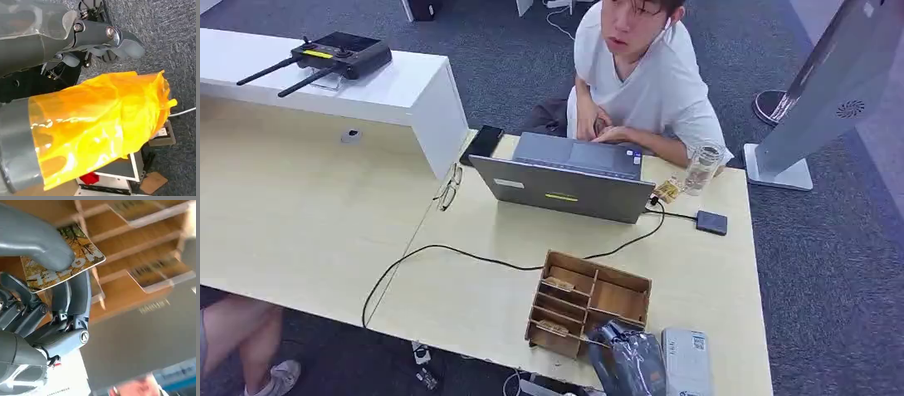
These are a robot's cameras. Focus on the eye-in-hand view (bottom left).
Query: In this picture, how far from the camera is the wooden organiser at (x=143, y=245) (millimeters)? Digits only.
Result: 194
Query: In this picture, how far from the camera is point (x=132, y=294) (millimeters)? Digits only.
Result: 257
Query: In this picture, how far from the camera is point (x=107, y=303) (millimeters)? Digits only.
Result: 256
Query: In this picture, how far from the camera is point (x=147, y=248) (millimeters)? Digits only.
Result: 220
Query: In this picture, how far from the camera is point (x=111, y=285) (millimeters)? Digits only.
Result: 266
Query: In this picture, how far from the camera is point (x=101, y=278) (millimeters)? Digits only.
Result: 213
